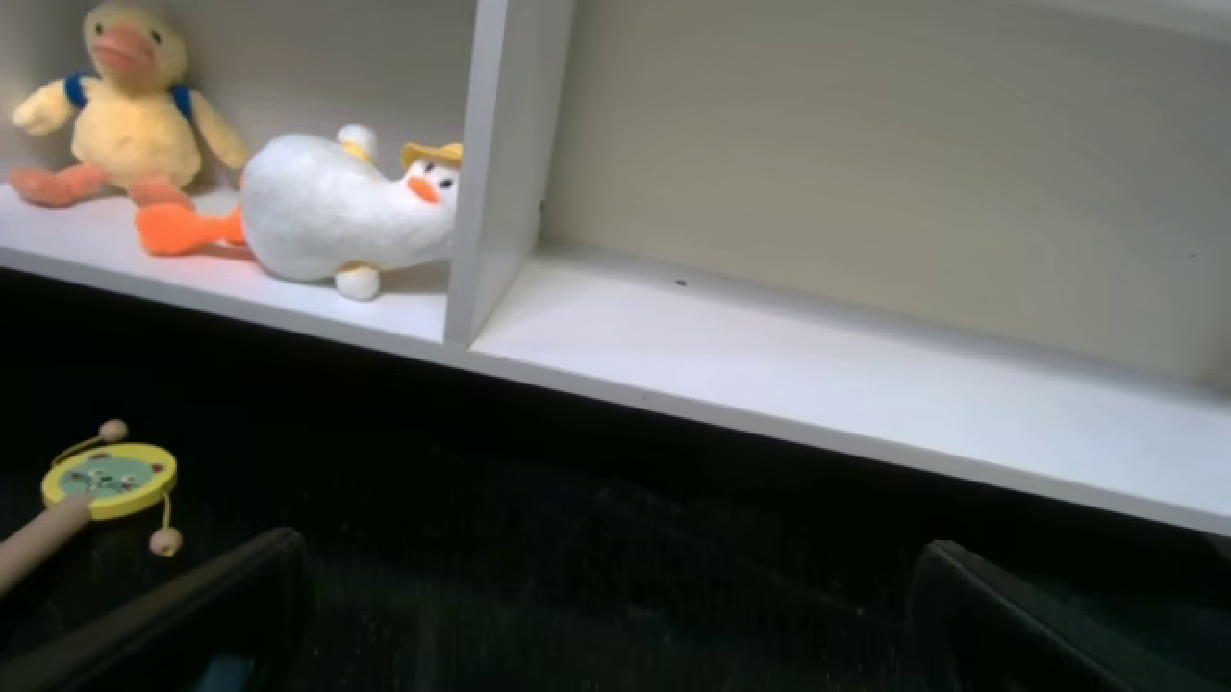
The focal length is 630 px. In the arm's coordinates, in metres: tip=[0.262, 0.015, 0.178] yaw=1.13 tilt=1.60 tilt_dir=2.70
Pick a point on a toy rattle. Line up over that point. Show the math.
Toy rattle: pixel (108, 481)
Where the gripper would land: below the picture
Offset right in the picture ≈ -0.208 m
Offset up in the picture ≈ 0.148 m
Picture right, in the arm's axes = (cos(yaw), sin(yaw)) = (cos(1.13), sin(1.13)) = (0.427, 0.904)
Picture up, in the arm's axes = (-sin(yaw), cos(yaw)) = (-0.904, 0.427)
Move = offset right * picture right + offset up * picture up = -0.208 * (0.427, 0.904) + 0.148 * (-0.904, 0.427) = (-0.223, -0.125) m
Target = tip + move = (0.262, 0.015) + (-0.223, -0.125) = (0.039, -0.110) m
Distance to move = sqrt((-0.223)^2 + (-0.125)^2) = 0.256 m
Lined up before moving (within 0.02 m)? 0.256 >= 0.02, so no
